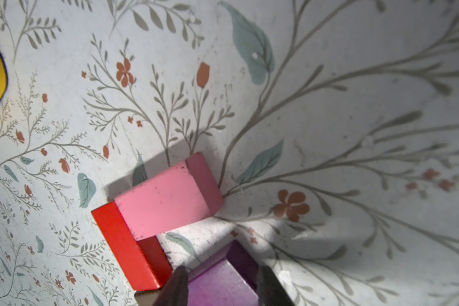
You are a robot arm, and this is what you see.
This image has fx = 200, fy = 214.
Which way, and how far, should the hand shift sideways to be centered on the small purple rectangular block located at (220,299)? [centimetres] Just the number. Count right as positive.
-0.3

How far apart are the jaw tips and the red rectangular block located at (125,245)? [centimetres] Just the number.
7.2

